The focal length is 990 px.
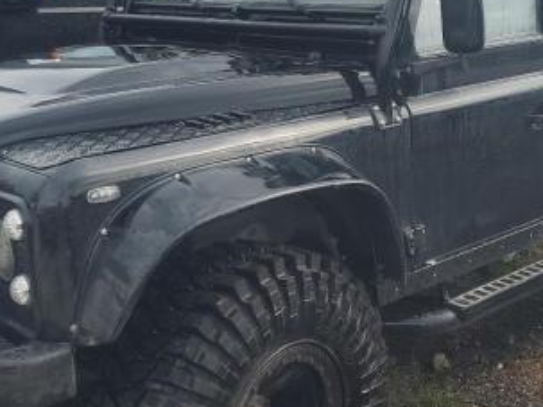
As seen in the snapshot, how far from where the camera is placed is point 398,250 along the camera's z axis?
10.3ft

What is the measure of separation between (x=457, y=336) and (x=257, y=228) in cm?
192

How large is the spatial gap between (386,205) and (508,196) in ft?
2.56

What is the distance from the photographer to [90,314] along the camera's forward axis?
2.42 m

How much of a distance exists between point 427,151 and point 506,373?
136 centimetres

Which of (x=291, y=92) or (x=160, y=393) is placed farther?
(x=291, y=92)

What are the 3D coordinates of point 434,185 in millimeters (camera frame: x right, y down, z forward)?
(551, -61, 3321)

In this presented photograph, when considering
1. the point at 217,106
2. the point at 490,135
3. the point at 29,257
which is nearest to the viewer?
the point at 29,257

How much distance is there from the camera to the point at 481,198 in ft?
11.5

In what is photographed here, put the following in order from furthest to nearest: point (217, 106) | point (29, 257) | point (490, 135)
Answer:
point (490, 135) > point (217, 106) > point (29, 257)

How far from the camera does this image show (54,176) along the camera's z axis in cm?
241

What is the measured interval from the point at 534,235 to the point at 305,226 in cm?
118

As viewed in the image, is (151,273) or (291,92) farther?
(291,92)

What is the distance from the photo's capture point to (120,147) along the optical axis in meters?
2.59

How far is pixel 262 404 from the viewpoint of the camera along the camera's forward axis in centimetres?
284

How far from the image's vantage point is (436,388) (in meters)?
4.02

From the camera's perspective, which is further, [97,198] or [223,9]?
[223,9]

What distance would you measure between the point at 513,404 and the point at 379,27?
5.51ft

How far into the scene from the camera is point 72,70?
10.3ft

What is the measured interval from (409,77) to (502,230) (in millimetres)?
781

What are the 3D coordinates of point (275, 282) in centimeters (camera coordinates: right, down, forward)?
(1, 22, 273)

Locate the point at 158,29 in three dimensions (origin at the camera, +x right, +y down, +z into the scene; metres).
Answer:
(-0.43, -0.67, 3.80)

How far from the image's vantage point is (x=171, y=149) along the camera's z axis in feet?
8.64
